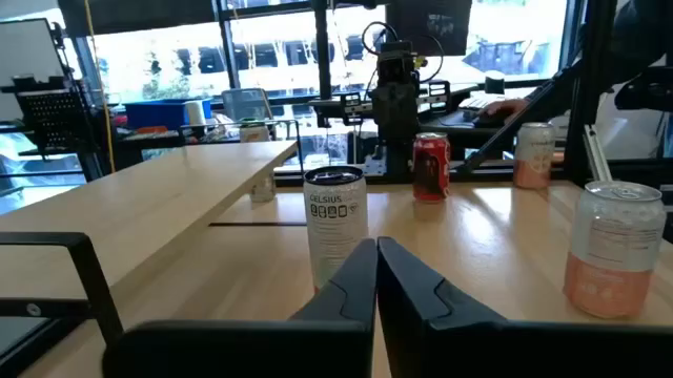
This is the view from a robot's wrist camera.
1. Is the width of the Coca-Cola can seen at (431, 143) too great for fingers that open to 40 millimeters?
Yes.
2. Horizontal direction for moving the Coca-Cola can seen at (431, 143) to the white can seen at (253, 131)? (left/right)
Left.
